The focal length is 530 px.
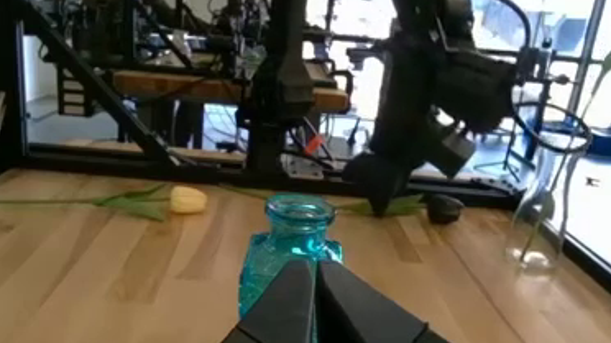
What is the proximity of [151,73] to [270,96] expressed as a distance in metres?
1.17

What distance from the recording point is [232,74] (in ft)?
5.79

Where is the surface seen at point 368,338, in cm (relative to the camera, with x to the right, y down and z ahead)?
(0.8, 2.3, 7.2)

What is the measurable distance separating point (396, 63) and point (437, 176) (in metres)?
0.29

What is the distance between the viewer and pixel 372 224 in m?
0.68

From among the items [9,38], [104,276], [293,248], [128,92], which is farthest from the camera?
[128,92]

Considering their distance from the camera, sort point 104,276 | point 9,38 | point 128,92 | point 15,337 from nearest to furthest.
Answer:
point 15,337
point 104,276
point 9,38
point 128,92

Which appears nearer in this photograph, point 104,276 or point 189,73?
point 104,276

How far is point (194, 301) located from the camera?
0.45 m

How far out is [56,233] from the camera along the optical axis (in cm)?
55.0

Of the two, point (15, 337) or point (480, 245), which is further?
point (480, 245)

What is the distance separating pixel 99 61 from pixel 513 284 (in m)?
1.60

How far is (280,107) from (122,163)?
0.792 ft

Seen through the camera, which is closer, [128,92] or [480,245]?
[480,245]

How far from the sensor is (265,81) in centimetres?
73.1

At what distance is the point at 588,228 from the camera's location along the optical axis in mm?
3177

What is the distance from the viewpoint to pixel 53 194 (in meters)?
0.65

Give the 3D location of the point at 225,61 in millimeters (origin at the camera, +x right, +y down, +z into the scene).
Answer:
(-278, -378, 1843)

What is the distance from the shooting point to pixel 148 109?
1.72 metres

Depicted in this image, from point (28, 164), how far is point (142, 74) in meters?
1.04

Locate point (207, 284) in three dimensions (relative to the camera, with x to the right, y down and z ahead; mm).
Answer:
(-91, 105, 483)

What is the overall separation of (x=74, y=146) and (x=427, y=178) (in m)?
0.55

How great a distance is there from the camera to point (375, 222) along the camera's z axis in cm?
68.5
